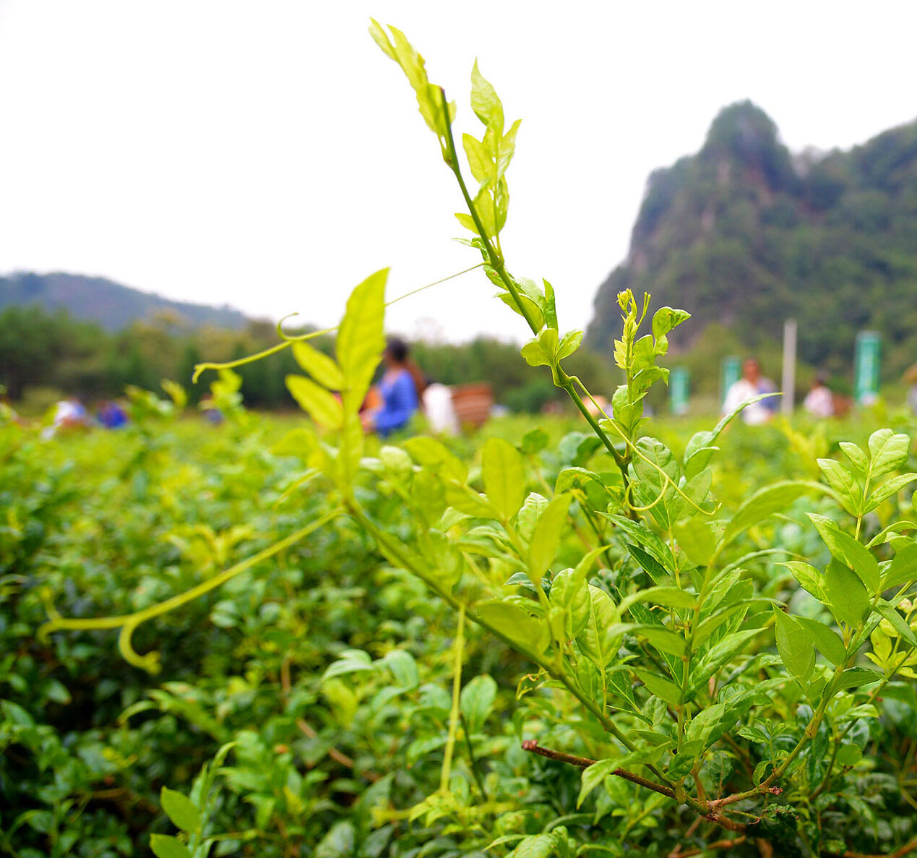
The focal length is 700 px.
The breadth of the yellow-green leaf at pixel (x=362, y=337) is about 1.6cm.
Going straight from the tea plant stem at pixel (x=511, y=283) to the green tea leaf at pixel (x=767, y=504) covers 13.9cm.
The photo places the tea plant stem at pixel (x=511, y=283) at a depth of 30.7cm.
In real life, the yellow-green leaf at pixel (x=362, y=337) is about 4.9cm long.
